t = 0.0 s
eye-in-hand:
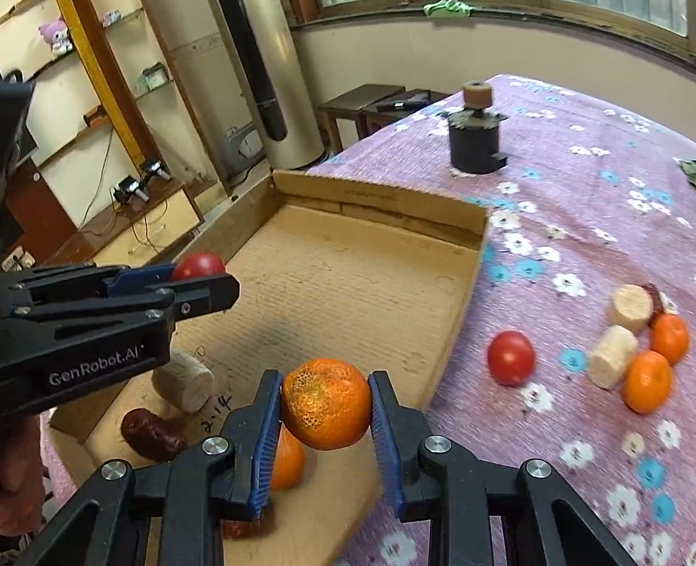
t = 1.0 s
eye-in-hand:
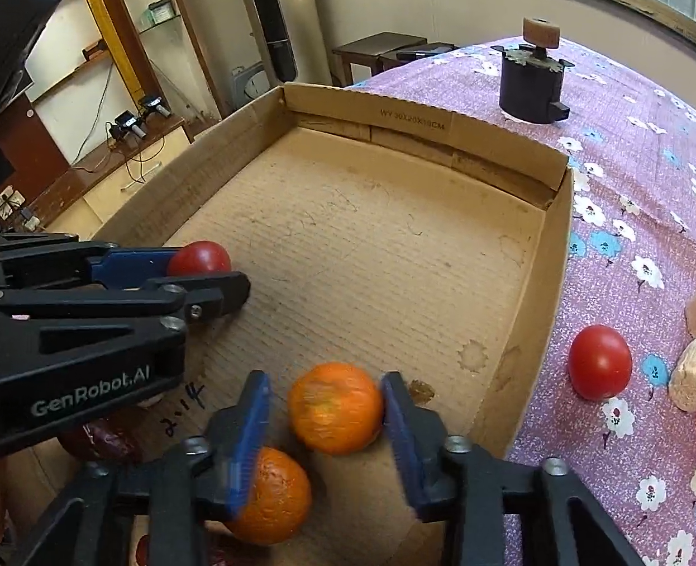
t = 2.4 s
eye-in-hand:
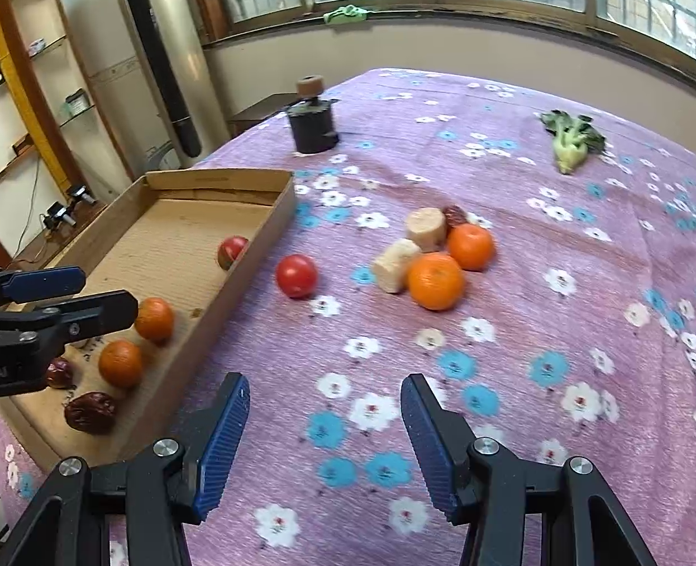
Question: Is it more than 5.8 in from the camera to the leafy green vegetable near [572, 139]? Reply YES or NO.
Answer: YES

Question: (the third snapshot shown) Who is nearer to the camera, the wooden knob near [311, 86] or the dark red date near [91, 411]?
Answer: dark red date

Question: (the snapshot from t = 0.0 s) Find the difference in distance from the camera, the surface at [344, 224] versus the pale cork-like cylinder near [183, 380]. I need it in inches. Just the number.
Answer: 4.8

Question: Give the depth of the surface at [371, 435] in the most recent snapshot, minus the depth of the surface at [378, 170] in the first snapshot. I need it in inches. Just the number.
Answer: -7.4

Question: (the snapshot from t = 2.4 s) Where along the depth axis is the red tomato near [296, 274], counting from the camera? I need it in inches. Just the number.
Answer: 9.1

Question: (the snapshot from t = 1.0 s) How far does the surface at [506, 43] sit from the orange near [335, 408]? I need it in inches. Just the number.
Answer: 20.8

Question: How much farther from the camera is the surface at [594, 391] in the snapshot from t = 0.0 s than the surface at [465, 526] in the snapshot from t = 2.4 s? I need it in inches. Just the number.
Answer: 1.3

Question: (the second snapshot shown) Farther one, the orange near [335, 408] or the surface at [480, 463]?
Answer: orange near [335, 408]

